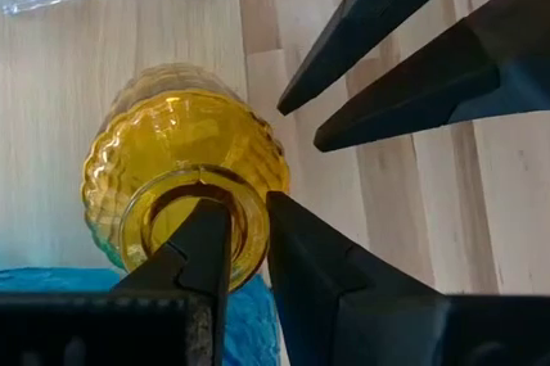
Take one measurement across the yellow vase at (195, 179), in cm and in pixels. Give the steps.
Real span: about 4.6 cm
Opposite edges: (93, 144), (264, 204)
Apparent span = sqrt((264 - 93)^2 + (204 - 144)^2) = 181 px
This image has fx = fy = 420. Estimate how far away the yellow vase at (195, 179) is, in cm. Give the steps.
Depth = focal length * real span / apparent span = 420 * 4.6 / 181 = 10.7 cm
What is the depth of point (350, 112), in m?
0.121
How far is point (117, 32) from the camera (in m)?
0.201
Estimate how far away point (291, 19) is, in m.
0.333
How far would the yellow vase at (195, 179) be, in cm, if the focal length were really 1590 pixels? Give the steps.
Depth = focal length * real span / apparent span = 1590 * 4.6 / 181 = 40.4 cm
